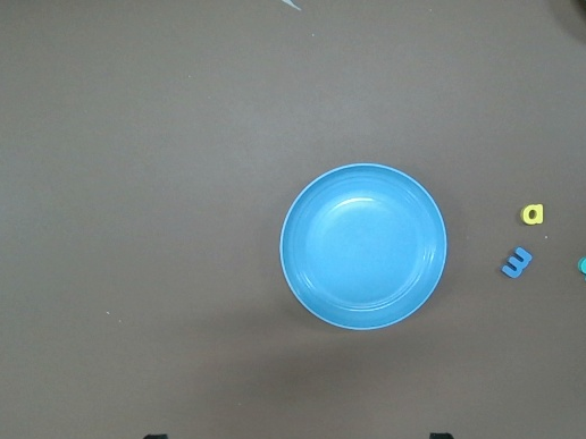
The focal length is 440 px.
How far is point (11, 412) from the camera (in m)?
0.562
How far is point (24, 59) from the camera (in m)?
0.492
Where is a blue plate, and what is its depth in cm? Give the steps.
Pixel: (363, 231)
Endpoints: (363, 163), (363, 329)
Apparent size = 329 - 163 = 166 px
Actual size ≈ 19.6 cm
Depth = focal length * actual size / apparent size = 440 * 19.6 / 166 = 52.0 cm
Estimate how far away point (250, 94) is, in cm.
50.7
